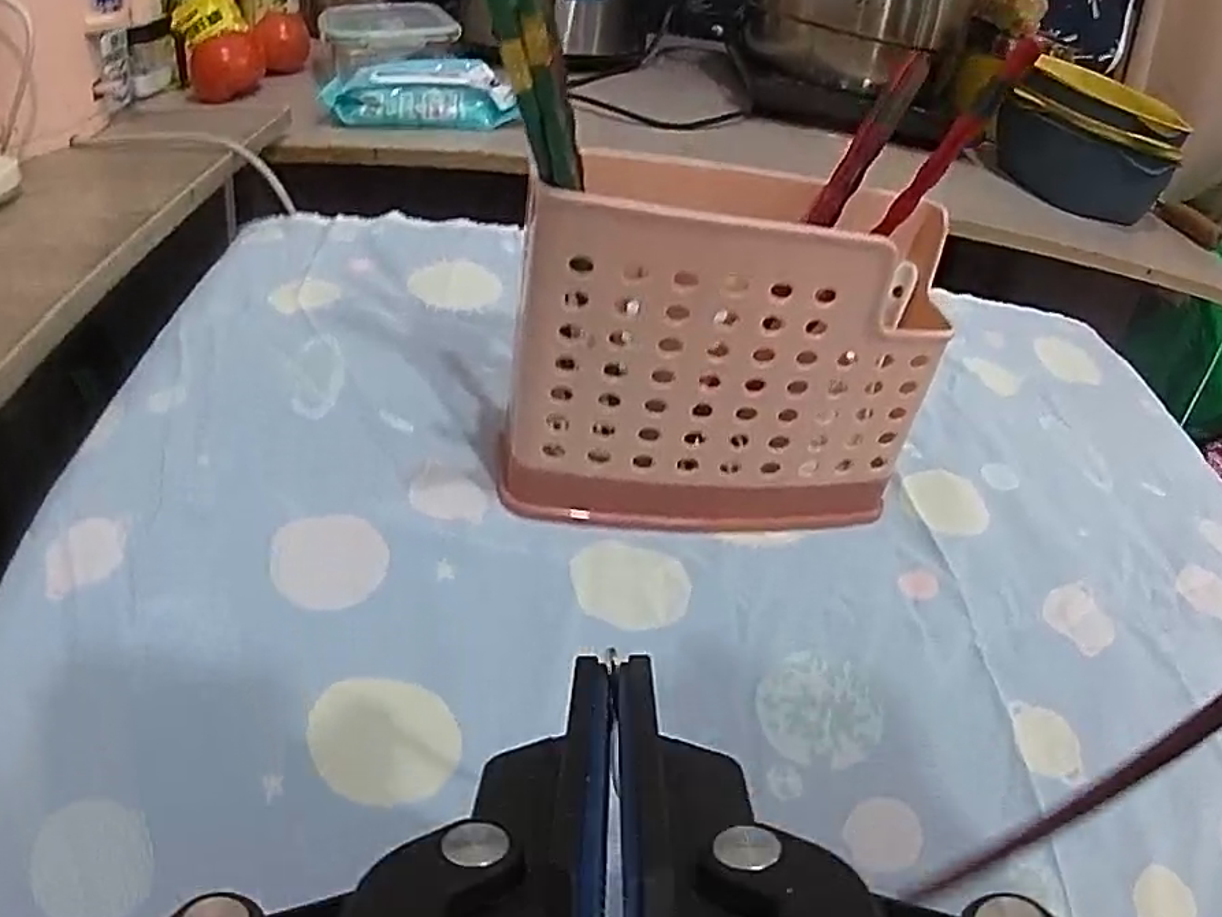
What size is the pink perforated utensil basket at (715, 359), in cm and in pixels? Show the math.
Real span ≈ 15.9 cm
Opposite edges: (710, 530), (750, 170)
Span in the image = √((750 − 710)² + (530 − 170)²) = 362 px
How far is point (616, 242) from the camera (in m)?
0.290
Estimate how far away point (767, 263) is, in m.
0.297
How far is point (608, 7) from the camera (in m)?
0.881
